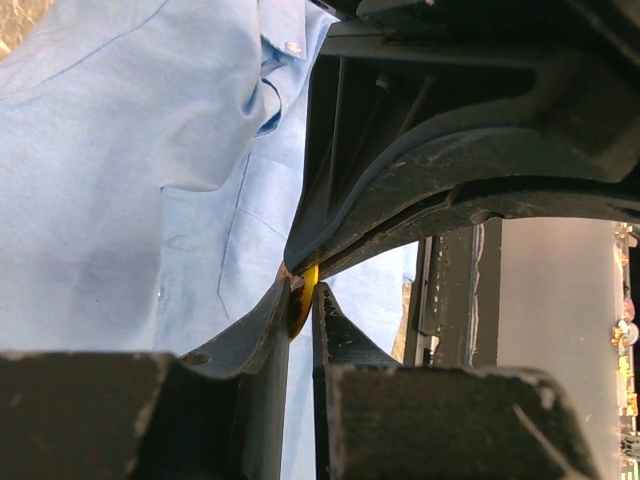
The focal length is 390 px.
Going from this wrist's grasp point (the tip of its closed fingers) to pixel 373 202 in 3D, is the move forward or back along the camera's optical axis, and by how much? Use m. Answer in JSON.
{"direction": "back", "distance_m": 0.049}

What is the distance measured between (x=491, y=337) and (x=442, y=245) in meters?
0.134

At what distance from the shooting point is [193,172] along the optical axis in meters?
0.193

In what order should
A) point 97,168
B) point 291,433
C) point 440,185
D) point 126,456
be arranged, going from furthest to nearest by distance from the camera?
1. point 291,433
2. point 97,168
3. point 440,185
4. point 126,456

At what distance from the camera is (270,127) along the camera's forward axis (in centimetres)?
27.4

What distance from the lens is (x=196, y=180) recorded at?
0.193 m

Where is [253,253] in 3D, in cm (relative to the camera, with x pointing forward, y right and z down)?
(29.8, -4.9, 0.8)

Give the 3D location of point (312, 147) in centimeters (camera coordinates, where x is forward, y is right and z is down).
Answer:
(13.7, -0.2, -3.3)

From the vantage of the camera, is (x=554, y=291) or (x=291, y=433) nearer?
(x=291, y=433)

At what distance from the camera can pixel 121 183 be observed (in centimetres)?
18.7

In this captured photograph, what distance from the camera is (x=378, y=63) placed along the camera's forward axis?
0.318 ft

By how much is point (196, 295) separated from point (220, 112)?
0.434ft

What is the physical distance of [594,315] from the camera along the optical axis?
2.125 feet

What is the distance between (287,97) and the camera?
29.7 cm

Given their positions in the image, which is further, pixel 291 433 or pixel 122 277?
pixel 291 433

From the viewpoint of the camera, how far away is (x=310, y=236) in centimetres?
13.5

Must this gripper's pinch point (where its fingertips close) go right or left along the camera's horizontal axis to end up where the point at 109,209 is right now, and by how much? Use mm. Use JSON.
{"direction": "left", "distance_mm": 93}

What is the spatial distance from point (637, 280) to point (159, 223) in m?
0.985

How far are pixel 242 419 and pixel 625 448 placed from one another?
87.0 cm

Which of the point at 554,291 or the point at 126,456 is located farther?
the point at 554,291

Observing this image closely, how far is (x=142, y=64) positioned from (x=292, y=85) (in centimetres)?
12.2

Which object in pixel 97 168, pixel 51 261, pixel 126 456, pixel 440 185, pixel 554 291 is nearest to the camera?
pixel 126 456

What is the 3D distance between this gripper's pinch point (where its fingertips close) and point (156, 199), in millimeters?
84

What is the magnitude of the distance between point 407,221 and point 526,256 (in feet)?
1.661

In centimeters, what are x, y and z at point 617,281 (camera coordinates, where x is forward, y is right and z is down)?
(72.3, 55.9, 7.3)

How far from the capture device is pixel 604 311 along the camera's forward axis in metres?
0.674

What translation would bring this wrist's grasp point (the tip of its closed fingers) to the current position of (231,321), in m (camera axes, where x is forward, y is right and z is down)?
(0.138, -0.058, 0.040)
